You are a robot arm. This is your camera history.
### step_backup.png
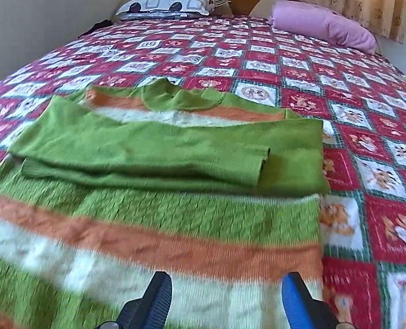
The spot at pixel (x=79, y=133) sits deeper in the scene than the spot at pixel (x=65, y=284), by 17.1 cm.
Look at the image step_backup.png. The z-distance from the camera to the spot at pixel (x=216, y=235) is 19.0 cm.
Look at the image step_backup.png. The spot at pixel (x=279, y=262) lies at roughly 16.7 cm from the camera.
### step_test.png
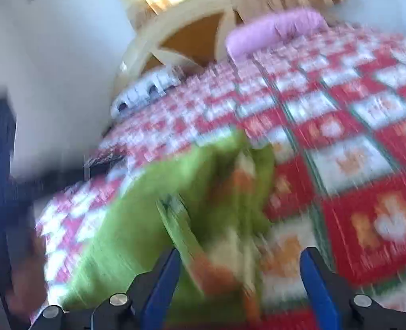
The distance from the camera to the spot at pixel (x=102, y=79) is 187.0 cm.
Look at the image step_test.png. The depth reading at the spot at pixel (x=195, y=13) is 145.6 cm.
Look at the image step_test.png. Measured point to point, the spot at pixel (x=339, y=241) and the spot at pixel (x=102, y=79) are 211.4 cm apart.
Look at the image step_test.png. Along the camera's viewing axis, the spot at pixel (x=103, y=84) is 188.7 cm out.
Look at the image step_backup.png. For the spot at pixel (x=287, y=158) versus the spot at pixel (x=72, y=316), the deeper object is the spot at pixel (x=287, y=158).
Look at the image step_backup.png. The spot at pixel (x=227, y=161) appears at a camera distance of 24.8 cm.
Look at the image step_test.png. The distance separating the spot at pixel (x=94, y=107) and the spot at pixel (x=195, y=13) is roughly 116.4 cm.
